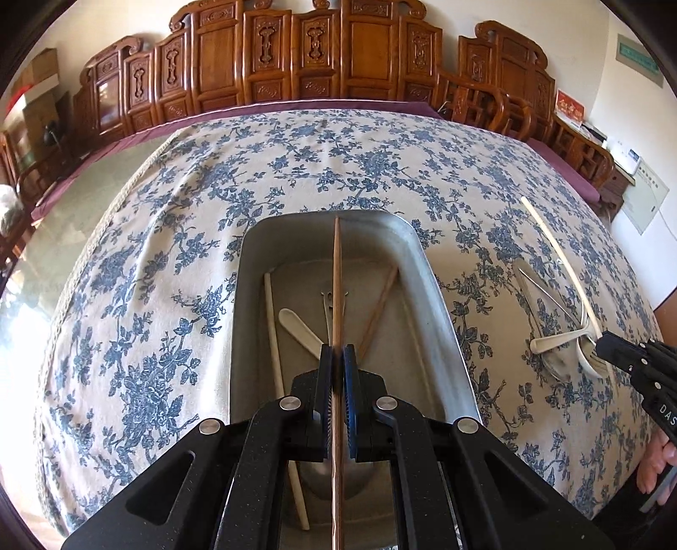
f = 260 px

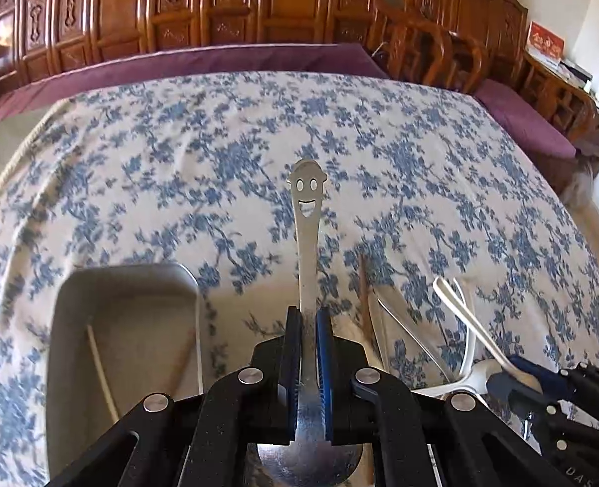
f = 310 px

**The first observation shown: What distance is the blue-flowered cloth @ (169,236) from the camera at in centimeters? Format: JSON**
{"estimate_cm": 24.8}

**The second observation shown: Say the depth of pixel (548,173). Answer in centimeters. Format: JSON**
{"estimate_cm": 87.1}

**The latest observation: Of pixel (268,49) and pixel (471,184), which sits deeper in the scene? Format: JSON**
{"estimate": "pixel (268,49)"}

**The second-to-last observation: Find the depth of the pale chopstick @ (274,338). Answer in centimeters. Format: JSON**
{"estimate_cm": 18.1}

